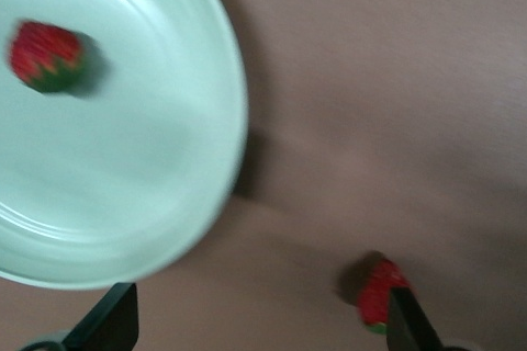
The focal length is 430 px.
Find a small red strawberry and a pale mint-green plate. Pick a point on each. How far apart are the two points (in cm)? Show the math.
Small red strawberry: pixel (385, 276), depth ≈ 22.4 cm
Pale mint-green plate: pixel (85, 188), depth ≈ 22.8 cm
Offset across the image ≈ 16.8 cm
Depth offset = 22.8 - 22.4 = 0.4 cm
Distance = √(offset across the image² + depth offset²) = √(16.8² + 0.4²) = 16.8 cm
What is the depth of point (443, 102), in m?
0.21
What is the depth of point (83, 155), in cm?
22.4
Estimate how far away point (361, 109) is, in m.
0.21
